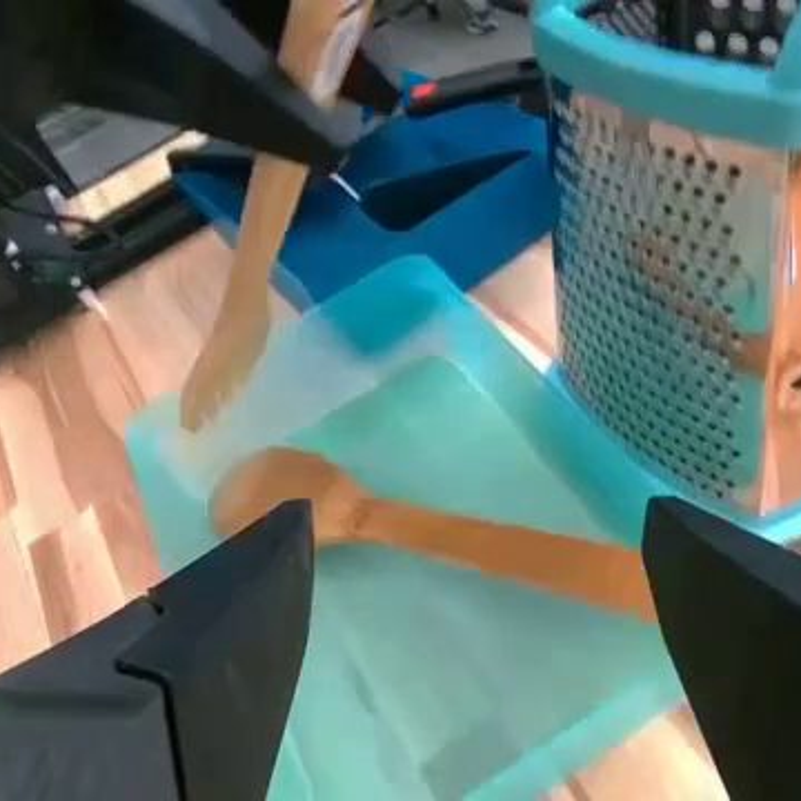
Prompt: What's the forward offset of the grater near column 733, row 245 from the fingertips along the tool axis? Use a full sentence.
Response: Ignoring sideways offset, the grater near column 733, row 245 is ahead of the fingertips along the tool axis by 121 millimeters.

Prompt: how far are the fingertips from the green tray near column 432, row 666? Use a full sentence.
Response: From the end effector fingertips to the green tray near column 432, row 666 it is 230 millimeters.

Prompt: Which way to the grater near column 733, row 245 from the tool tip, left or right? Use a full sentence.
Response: To center on the grater near column 733, row 245, the arm must translate right.

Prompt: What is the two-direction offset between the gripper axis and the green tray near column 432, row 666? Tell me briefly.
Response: Go 7 millimeters left and 165 millimeters down.

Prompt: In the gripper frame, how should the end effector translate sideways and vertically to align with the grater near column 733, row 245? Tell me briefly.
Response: It's 82 millimeters right and 24 millimeters up.

